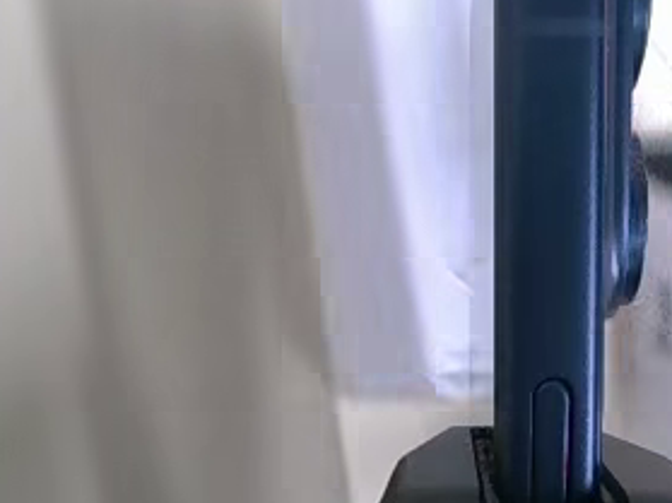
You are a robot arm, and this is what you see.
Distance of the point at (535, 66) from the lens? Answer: 8.2 cm
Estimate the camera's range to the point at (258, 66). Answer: 18.2 cm
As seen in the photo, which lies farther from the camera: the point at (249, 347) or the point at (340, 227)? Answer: The point at (340, 227)
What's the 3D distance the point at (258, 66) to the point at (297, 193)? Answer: 2.4 cm
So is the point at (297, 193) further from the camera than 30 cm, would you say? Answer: No
